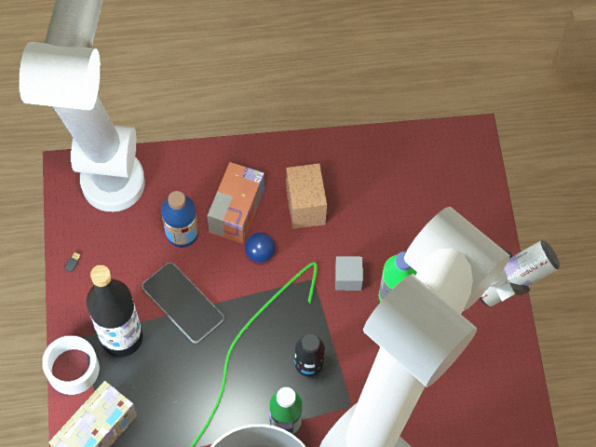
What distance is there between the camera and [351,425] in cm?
191.4

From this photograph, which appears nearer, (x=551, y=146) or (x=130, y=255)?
(x=130, y=255)

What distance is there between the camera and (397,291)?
5.251 ft

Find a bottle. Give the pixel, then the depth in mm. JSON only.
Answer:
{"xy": [114, 314], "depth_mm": 2052}

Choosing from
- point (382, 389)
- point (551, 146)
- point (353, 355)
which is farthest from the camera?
point (551, 146)

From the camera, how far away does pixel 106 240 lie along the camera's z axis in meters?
2.325

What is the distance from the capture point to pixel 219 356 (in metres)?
2.234

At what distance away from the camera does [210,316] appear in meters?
2.256

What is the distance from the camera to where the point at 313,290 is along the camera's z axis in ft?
7.500

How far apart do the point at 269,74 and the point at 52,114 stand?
58.9cm

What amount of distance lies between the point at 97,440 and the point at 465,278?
0.752 meters

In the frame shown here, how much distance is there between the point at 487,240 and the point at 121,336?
0.713 meters

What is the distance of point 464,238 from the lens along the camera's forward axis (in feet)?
5.653

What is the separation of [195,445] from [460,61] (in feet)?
5.288

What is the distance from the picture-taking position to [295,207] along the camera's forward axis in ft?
7.416

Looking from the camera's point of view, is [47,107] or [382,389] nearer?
[382,389]

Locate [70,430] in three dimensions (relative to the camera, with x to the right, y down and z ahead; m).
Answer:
(-0.383, 0.349, 2.099)

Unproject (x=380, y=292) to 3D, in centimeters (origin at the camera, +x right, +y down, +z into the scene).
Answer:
(14.9, 12.6, 225.8)
